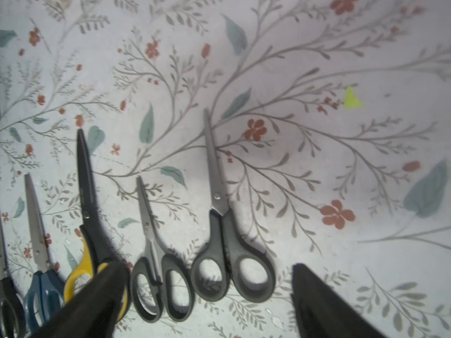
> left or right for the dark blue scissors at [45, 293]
left
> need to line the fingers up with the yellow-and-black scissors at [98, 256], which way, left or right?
left
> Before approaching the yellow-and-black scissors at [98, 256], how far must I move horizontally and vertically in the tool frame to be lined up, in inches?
4.0 inches to the left, 2.7 inches down
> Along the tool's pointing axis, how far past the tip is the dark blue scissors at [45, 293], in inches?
~2.6 inches
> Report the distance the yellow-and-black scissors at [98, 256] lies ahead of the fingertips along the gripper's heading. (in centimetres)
~6.8 centimetres
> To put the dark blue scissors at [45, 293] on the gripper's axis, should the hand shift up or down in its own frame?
down
